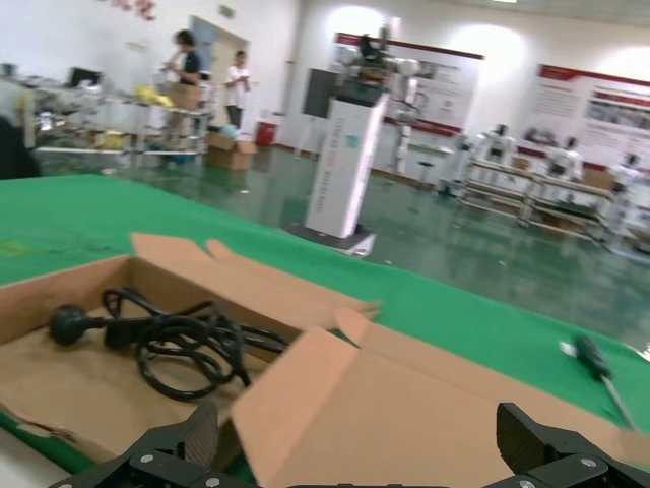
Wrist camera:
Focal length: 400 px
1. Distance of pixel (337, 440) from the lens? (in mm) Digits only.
272
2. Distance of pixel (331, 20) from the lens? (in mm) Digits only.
6617
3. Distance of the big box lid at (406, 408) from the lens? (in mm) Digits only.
317
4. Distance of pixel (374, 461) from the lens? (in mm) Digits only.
264
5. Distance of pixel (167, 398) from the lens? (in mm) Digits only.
339
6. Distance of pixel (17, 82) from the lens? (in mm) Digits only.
3581
